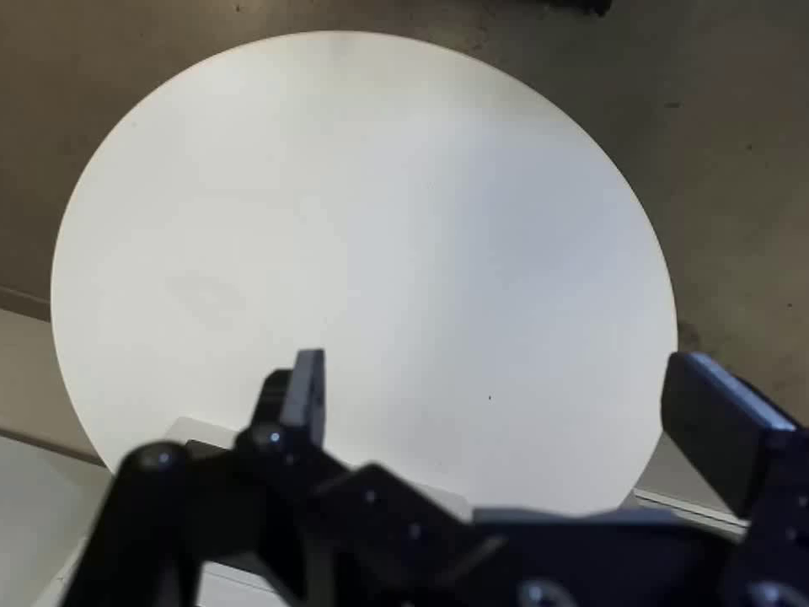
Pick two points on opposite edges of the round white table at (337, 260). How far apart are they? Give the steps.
Real size ≈ 82.9 cm
Opposite edges: (58, 234), (671, 292)
Size in pixels = √((671 − 58)² + (292 − 234)²) = 616 px
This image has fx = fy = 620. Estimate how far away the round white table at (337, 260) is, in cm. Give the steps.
Depth = focal length × real size / size in pixels = 620 × 82.9 / 616 = 83.4 cm
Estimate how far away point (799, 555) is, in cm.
8.1
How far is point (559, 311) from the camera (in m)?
0.81
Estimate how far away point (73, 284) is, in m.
0.90
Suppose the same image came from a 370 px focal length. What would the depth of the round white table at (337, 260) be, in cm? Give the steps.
Depth = focal length × real size / size in pixels = 370 × 82.9 / 616 = 49.8 cm
